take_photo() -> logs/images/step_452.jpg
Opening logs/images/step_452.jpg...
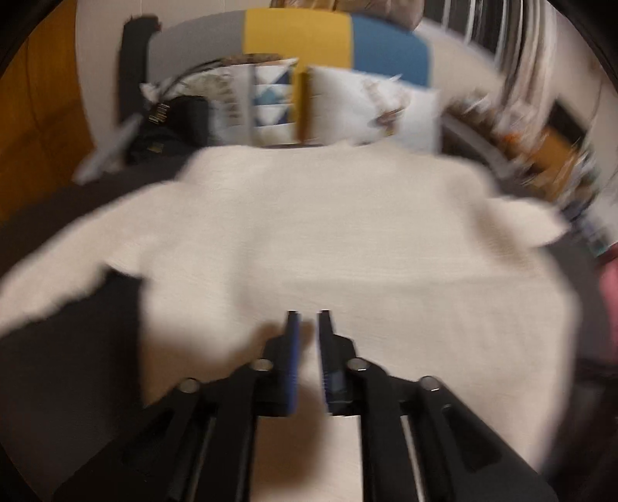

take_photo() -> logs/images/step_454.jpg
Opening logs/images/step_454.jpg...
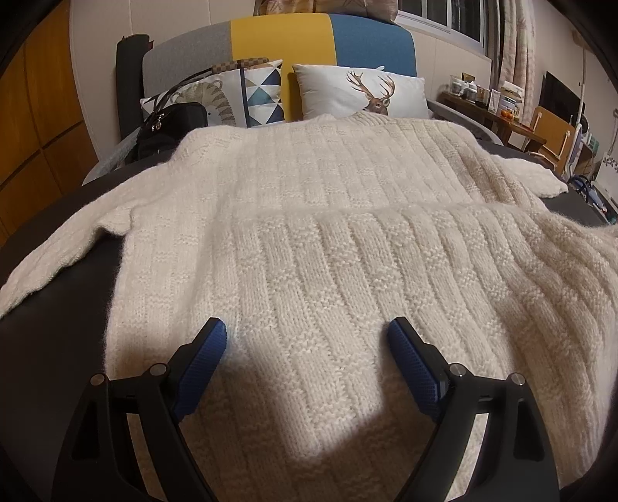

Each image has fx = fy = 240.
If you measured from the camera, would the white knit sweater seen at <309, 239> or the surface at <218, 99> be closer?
The white knit sweater seen at <309, 239>.
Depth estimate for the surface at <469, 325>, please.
0.106 metres.
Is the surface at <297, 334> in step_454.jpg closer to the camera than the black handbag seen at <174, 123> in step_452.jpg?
Yes.
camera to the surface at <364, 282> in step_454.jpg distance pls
0.126 metres.
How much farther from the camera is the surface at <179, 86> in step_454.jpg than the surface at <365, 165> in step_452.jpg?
0.250 metres.
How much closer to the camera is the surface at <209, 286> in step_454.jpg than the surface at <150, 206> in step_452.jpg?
0.090 metres.
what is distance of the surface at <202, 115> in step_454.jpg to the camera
0.531 metres.
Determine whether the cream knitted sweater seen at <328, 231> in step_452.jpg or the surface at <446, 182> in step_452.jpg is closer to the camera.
The cream knitted sweater seen at <328, 231> in step_452.jpg.
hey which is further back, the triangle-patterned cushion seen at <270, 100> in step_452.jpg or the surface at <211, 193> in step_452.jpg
The triangle-patterned cushion seen at <270, 100> in step_452.jpg.
